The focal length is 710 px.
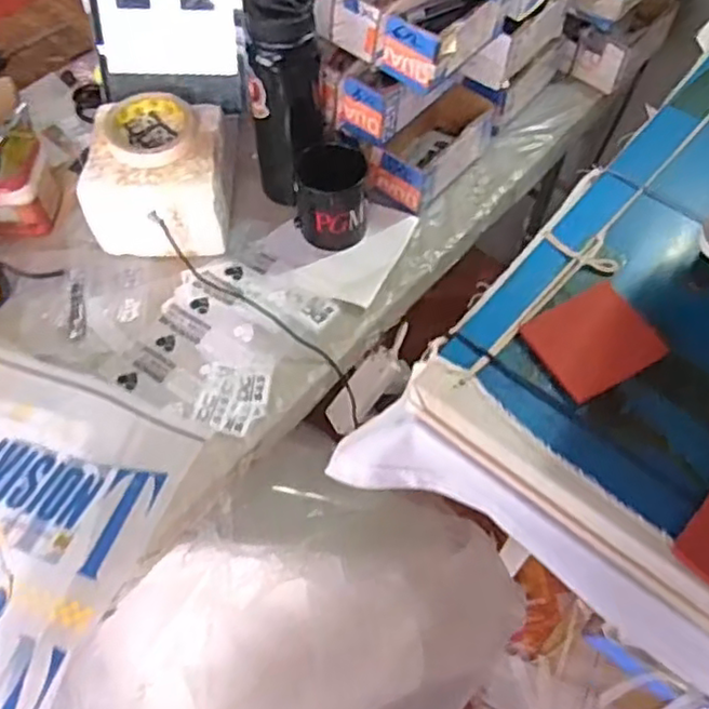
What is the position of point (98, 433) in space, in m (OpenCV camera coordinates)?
(-0.242, 0.074, 0.690)

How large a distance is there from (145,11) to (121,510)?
52.2cm

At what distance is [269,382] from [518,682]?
0.84 meters

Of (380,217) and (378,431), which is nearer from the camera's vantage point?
(378,431)

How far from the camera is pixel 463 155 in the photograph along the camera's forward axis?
860 millimetres

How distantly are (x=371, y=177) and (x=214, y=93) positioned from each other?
20.7 cm

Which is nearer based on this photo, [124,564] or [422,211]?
[124,564]

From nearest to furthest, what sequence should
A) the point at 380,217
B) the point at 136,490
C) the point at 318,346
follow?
the point at 136,490 → the point at 318,346 → the point at 380,217

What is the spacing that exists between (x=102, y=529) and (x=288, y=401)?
0.21 m

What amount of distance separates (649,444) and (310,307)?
0.40 m

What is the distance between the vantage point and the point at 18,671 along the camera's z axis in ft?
1.96

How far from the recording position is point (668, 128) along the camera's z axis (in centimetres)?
68.9

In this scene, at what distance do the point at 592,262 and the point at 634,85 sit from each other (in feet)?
2.10

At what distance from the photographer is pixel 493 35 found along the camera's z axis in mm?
789

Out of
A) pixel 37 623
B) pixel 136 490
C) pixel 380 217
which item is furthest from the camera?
pixel 380 217

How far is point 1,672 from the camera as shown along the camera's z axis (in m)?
0.59

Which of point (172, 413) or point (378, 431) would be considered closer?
point (378, 431)

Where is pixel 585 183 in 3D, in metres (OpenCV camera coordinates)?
(0.221, -0.164, 0.668)

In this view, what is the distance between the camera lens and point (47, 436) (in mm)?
673

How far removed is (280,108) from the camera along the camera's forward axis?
757 millimetres

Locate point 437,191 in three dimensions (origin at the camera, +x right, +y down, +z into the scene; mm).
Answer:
(100, -197, 851)

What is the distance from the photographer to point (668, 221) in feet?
2.10

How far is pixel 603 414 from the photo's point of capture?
53.3cm
